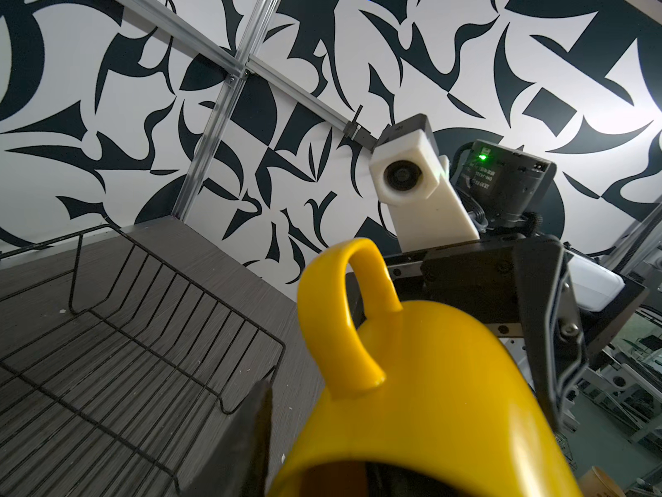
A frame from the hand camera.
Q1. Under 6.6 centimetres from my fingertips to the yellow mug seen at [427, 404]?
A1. Yes

